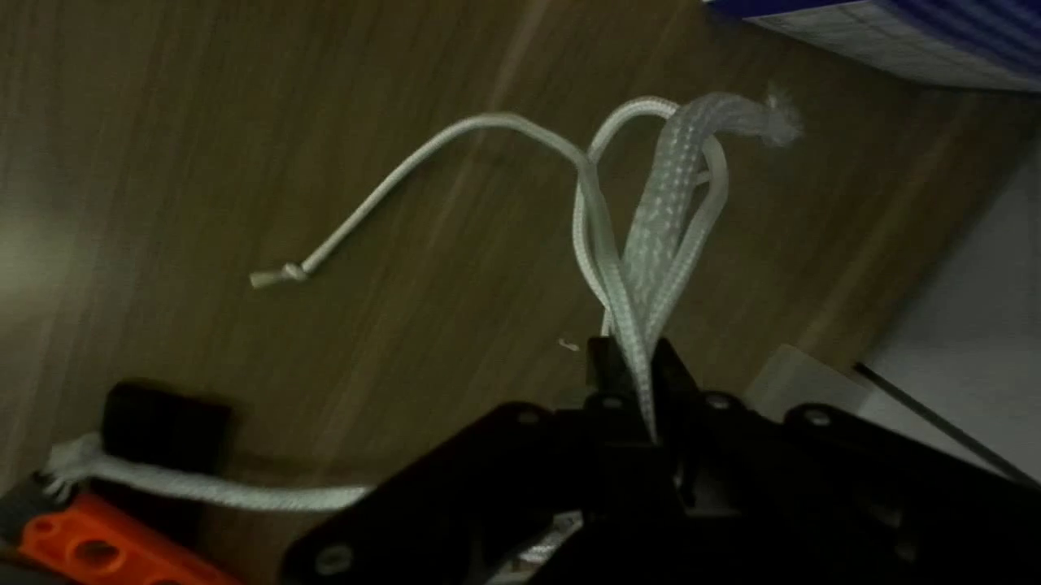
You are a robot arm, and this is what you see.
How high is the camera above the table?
It's 35.4 cm up.
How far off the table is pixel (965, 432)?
It's 8.7 cm up.
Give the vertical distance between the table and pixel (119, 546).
It's 3.9 cm up.
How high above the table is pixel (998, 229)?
Its height is 1.9 cm.
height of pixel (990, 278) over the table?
Its height is 3.6 cm.
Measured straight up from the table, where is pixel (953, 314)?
It's 3.1 cm up.
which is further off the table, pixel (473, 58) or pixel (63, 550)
It's pixel (63, 550).
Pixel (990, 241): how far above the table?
It's 2.0 cm up.
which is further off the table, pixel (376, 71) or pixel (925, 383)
Pixel (925, 383) is higher.
